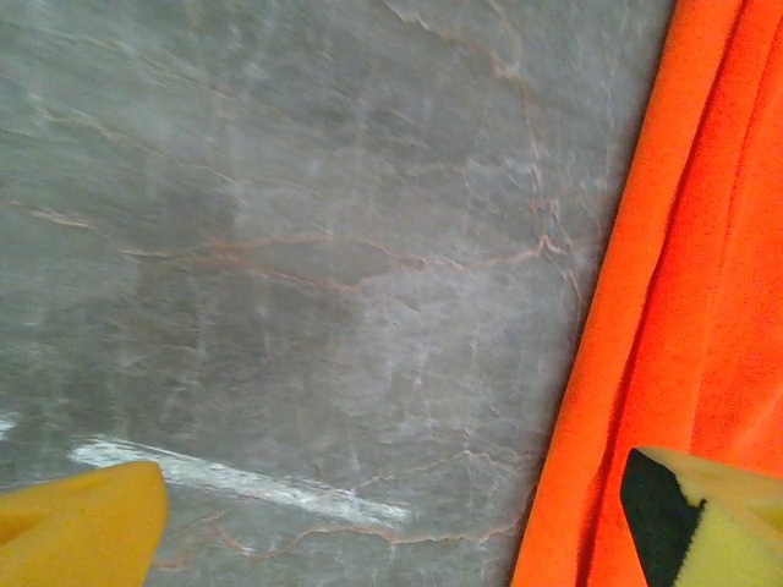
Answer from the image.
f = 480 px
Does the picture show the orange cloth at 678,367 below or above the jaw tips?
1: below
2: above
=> 2
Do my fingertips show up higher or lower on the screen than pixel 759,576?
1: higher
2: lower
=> 1
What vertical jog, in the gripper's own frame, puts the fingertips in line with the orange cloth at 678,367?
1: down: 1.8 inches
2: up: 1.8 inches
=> 1
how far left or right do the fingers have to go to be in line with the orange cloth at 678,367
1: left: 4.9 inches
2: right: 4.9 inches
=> 2
